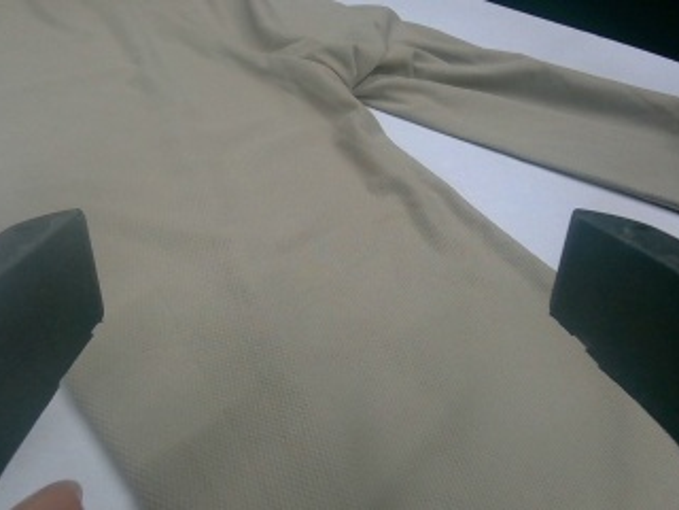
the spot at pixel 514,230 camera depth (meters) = 0.213
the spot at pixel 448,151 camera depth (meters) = 0.252
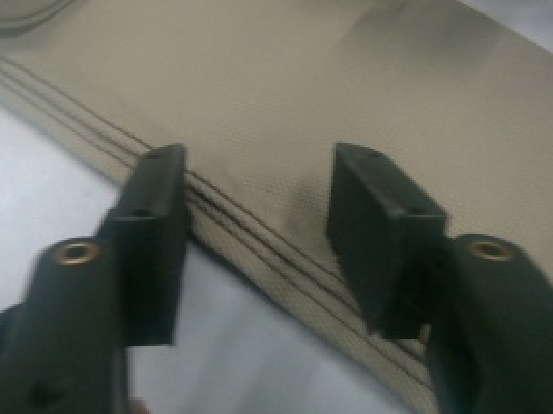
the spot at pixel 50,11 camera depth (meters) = 0.125
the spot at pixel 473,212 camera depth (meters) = 0.110
